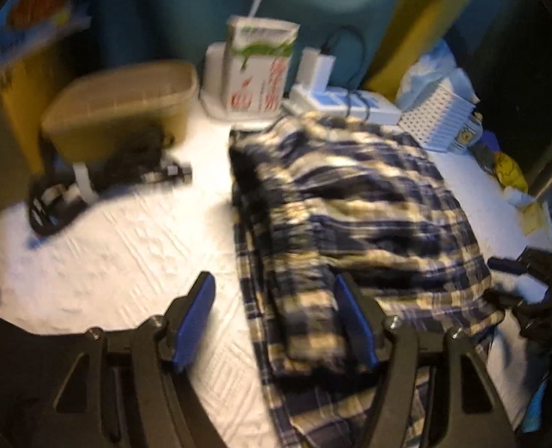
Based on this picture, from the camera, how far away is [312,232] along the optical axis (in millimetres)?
118

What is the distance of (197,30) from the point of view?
0.187 metres

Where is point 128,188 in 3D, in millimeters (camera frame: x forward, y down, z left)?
(167, -31, 126)

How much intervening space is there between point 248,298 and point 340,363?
0.072m

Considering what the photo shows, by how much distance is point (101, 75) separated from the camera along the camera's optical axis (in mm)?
169

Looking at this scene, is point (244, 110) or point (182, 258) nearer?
point (182, 258)

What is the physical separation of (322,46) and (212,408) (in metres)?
0.381

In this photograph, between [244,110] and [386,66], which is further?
[386,66]

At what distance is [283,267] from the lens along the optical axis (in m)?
0.114

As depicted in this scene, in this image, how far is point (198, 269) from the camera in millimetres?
148

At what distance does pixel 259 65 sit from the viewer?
0.195 m

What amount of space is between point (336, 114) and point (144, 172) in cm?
23.6

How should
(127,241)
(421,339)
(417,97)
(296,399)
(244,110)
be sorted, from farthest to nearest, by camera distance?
(417,97) → (244,110) → (127,241) → (296,399) → (421,339)

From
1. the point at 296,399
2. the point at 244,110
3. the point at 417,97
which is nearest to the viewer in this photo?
the point at 296,399

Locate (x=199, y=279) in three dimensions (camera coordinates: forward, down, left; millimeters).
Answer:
(109, 28, 38)

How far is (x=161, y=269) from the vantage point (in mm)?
141

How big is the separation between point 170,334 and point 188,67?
0.255m

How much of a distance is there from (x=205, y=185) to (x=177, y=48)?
0.631 ft

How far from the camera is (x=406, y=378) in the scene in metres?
0.048

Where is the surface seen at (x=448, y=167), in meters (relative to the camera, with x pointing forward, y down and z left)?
(0.306, -0.096, -0.296)

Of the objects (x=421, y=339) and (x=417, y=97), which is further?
(x=417, y=97)

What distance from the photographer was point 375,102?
31.2 centimetres

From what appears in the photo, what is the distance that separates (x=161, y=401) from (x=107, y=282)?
0.120 m
